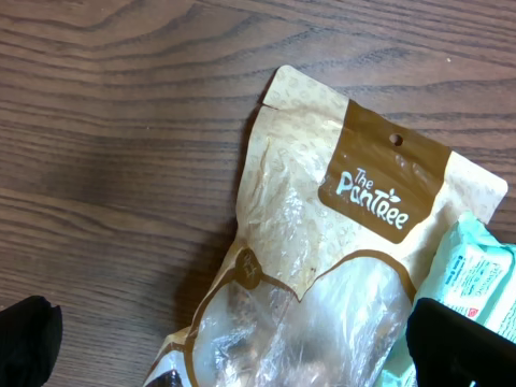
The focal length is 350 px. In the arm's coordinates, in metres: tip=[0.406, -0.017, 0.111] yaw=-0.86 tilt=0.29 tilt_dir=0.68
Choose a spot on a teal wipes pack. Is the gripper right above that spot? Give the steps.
Teal wipes pack: at (493, 280)
Where the gripper would land: (218, 218)
Error right in the image ≈ 0.144 m
Error up in the image ≈ -0.023 m
Image right, in the arm's axes = (cos(yaw), sin(yaw)) = (cos(-0.86), sin(-0.86)) = (0.652, -0.758)
Image up, in the arm's axes = (-sin(yaw), cos(yaw)) = (0.758, 0.652)
Move = error right · image right + error up · image up = 0.144 · (0.652, -0.758) + (-0.023) · (0.758, 0.652) = (0.076, -0.124) m
New position = tip + move = (0.406, -0.017) + (0.076, -0.124) = (0.482, -0.141) m
Length of the move = √(0.076² + (-0.124)²) = 0.145 m
Lined up (within 0.02 m)? 0.145 ≥ 0.02, so no
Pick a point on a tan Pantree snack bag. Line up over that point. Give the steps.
Tan Pantree snack bag: at (357, 191)
Where the gripper would land: (218, 218)
Error right in the image ≈ 0.072 m
Error up in the image ≈ 0.021 m
Image right, in the arm's axes = (cos(yaw), sin(yaw)) = (cos(-0.86), sin(-0.86)) = (0.652, -0.758)
Image up, in the arm's axes = (-sin(yaw), cos(yaw)) = (0.758, 0.652)
Move = error right · image right + error up · image up = 0.072 · (0.652, -0.758) + 0.021 · (0.758, 0.652) = (0.063, -0.041) m
New position = tip + move = (0.406, -0.017) + (0.063, -0.041) = (0.469, -0.058) m
Length of the move = √(0.063² + (-0.041)²) = 0.075 m
Already lined up (within 0.02 m)? 0.075 ≥ 0.02, so no
